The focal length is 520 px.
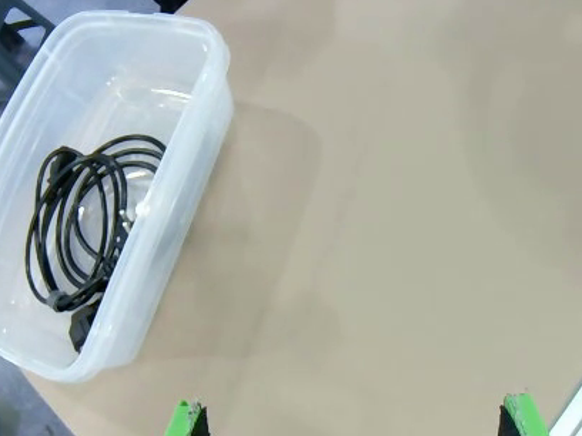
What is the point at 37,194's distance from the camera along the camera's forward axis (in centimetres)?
47.8

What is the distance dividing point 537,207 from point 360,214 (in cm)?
16.9

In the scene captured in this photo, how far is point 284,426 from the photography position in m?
0.43

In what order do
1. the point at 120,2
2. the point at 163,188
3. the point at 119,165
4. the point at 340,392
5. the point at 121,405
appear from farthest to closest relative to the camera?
the point at 120,2 → the point at 119,165 → the point at 121,405 → the point at 340,392 → the point at 163,188

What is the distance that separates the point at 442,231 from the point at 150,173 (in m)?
0.30

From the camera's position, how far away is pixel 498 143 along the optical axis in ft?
1.56

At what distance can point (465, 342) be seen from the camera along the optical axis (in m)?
0.42

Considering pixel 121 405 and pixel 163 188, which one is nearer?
pixel 163 188

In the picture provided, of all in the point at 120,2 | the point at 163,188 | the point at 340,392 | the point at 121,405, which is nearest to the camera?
the point at 163,188

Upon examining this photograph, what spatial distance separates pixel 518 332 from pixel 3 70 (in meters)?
1.81

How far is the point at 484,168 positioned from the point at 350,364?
0.22 metres

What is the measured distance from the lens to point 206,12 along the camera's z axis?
0.60 meters

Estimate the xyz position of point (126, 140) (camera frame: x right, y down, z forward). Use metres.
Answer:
(-0.173, -0.083, 0.524)

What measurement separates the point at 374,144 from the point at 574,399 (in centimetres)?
37.4

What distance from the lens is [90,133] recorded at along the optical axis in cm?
55.4

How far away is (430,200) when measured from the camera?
0.47 m

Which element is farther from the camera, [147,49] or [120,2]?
[120,2]

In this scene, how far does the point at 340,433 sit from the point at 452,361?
118 mm

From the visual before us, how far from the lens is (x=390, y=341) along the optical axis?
0.44 metres

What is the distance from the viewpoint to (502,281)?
0.43 metres

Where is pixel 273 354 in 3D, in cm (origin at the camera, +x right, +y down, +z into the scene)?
(-1.7, 12.2, 45.4)

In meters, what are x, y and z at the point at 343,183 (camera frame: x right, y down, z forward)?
(0.049, -0.034, 0.493)

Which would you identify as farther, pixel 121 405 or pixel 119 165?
pixel 119 165
